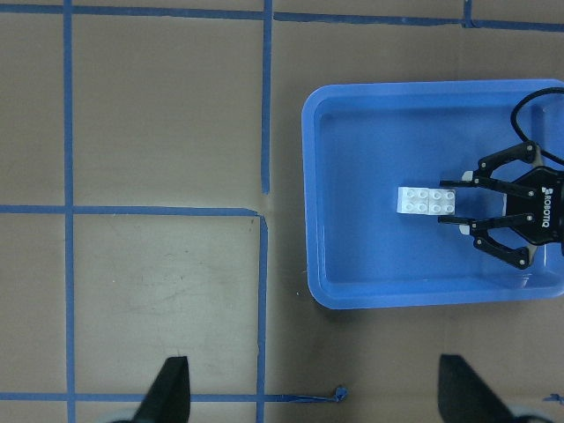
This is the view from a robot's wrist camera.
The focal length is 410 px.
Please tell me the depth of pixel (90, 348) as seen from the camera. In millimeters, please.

518 mm, roughly.

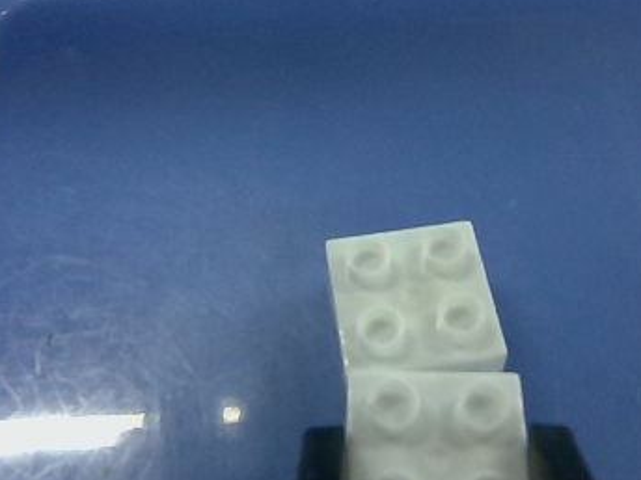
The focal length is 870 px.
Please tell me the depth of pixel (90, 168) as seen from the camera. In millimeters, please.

226 mm, roughly.

